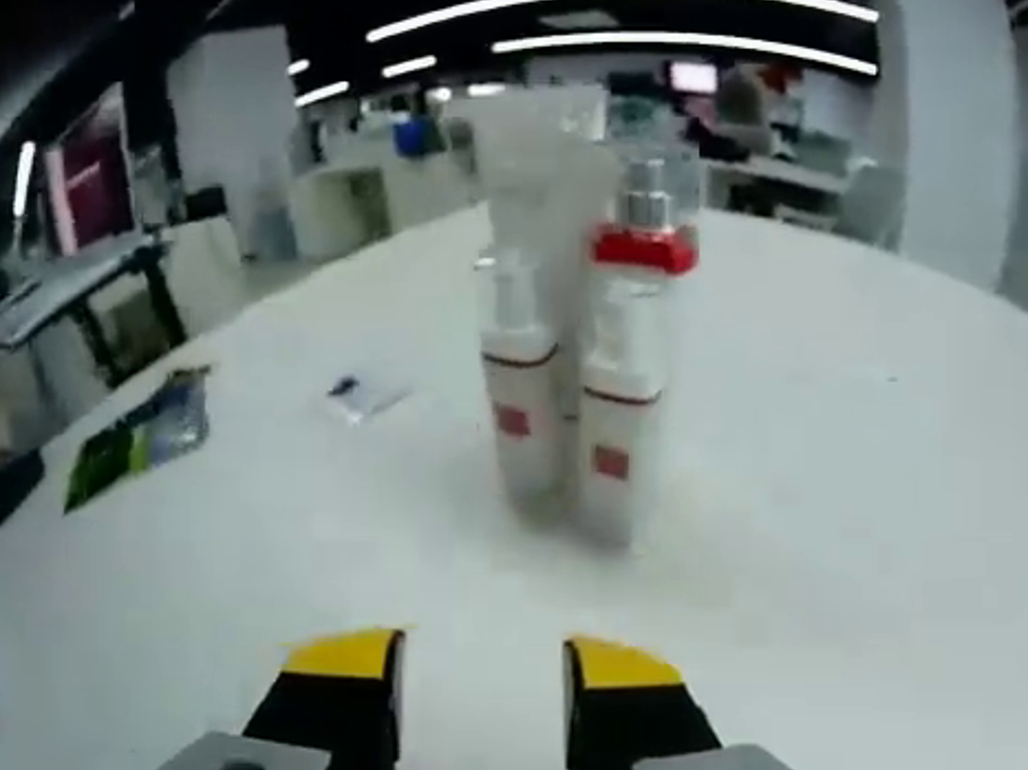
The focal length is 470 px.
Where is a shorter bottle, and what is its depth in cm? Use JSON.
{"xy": [519, 338], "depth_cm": 17.8}
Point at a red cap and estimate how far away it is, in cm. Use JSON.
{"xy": [660, 250], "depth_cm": 14.7}
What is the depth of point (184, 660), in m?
0.167
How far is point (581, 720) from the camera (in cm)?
7.3
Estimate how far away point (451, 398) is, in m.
0.316
